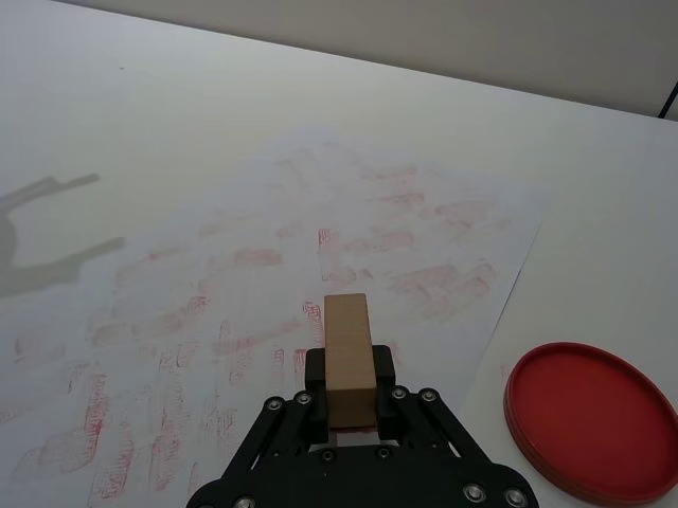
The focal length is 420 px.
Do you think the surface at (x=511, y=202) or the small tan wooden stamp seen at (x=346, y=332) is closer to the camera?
small tan wooden stamp seen at (x=346, y=332)
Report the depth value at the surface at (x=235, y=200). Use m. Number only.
0.28
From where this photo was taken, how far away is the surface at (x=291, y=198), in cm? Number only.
29
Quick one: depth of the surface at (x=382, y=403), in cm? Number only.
15
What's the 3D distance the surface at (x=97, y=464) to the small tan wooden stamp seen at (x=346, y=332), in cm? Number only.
11
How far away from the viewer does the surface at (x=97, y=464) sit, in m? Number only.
0.16
